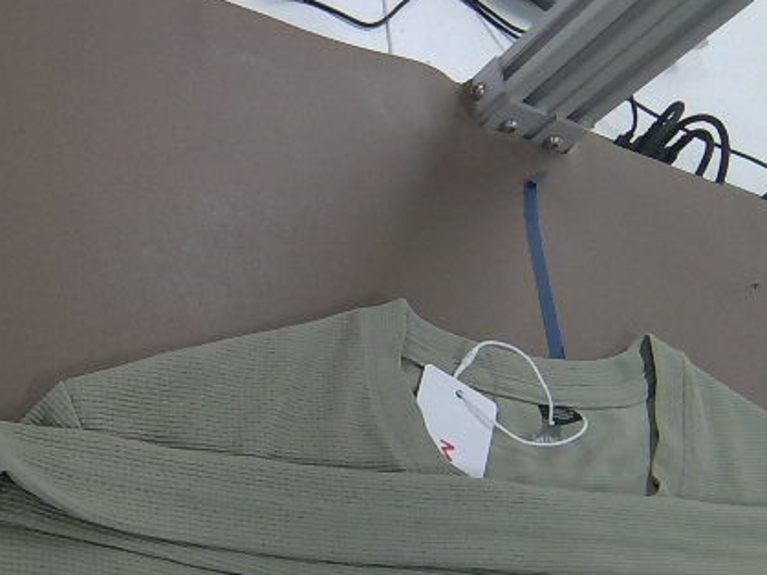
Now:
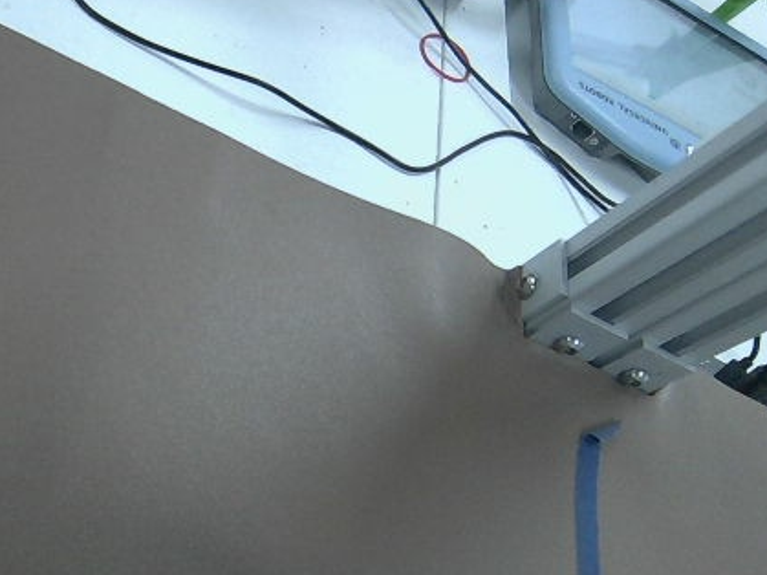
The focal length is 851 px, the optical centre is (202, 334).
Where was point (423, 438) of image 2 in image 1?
[430, 195]
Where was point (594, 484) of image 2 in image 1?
[536, 212]
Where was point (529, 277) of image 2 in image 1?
[479, 85]
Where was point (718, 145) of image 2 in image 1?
out of view
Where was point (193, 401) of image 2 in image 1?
[296, 187]
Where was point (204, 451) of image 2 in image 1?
[309, 214]
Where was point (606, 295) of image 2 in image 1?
[530, 87]
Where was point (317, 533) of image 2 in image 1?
[382, 254]
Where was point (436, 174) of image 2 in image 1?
[386, 27]
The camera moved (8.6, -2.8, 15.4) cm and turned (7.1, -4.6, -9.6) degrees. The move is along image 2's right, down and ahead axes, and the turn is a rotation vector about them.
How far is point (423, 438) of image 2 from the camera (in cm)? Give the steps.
Same point in image 1: (430, 195)
Lens distortion: small
With the camera's turn undone = (430, 195) rotated by (-7.1, 4.6, 9.6) degrees = (514, 345)
Parallax in y = 345 - 438 = -93 px
Pixels from centre = 345 - 334 = 11 px
Depth = (focal length * move down - pixels from centre * move ahead) / parallax = (851 * (-2.8) - 11 * 15.4) / (-93) = (-2382.8 - 169.4) / (-93) = -2552.2 / (-93) = 27.4 cm
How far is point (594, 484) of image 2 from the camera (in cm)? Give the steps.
Same point in image 1: (536, 212)
Lens distortion: small
With the camera's turn undone = (536, 212) rotated by (-7.1, 4.6, 9.6) degrees = (623, 380)
Parallax in y = 380 - 484 = -104 px
Pixels from centre = 380 - 334 = 46 px
Depth = (focal length * move down - pixels from centre * move ahead) / parallax = (851 * (-2.8) - 46 * 15.4) / (-104) = (-2382.8 - 708.4) / (-104) = -3091.2 / (-104) = 29.7 cm
